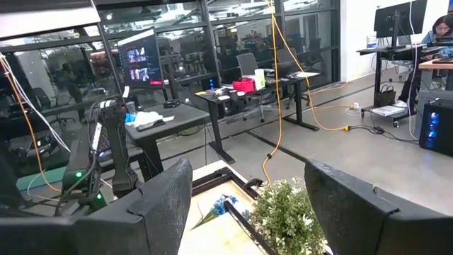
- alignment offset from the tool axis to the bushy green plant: 9.6 centimeters right; 28.2 centimeters down
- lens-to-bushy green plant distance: 46.1 centimeters
